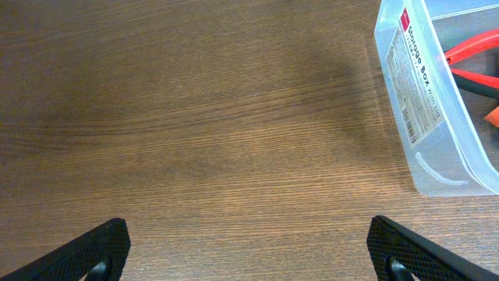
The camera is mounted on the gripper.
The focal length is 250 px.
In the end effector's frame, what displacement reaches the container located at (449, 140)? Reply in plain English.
3.9 inches to the right, 0.7 inches up and 1.6 inches forward in the gripper frame.

